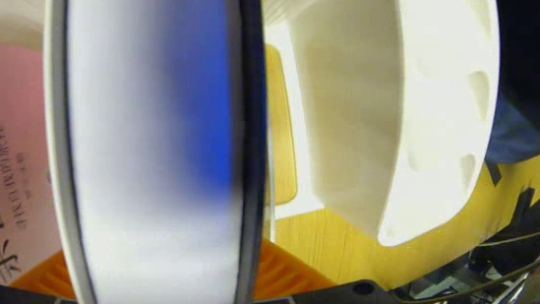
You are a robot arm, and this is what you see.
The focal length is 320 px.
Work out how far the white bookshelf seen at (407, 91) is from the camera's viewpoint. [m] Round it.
0.16 meters
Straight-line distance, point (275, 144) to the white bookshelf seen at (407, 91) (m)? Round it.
0.18 meters
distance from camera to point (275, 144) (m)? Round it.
0.32 meters
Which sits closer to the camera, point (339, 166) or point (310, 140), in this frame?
point (339, 166)
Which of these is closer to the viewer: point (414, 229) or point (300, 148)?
point (414, 229)
